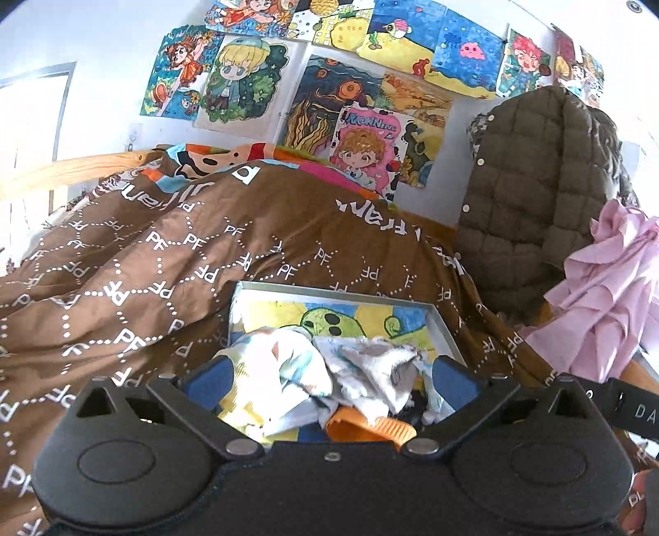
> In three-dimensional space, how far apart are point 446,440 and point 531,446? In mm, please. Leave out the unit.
21
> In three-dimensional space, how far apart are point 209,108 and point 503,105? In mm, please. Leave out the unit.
927
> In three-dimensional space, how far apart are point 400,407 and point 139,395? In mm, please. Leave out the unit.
306
